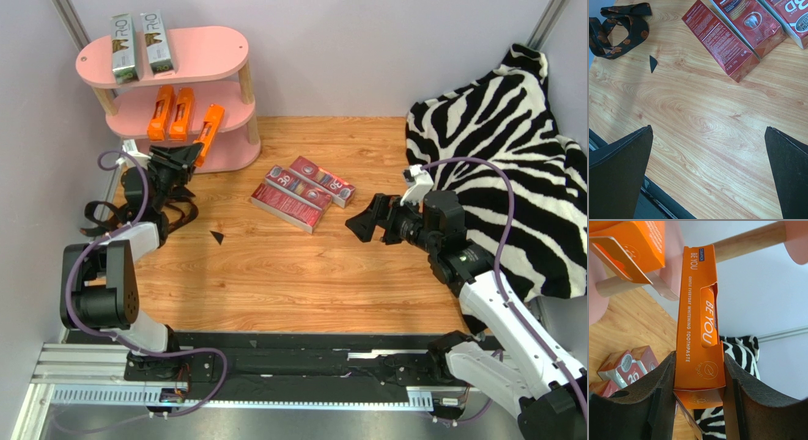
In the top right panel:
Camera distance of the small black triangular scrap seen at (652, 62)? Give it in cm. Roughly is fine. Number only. 51
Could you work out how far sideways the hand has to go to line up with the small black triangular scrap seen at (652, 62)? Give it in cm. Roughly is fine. left 15
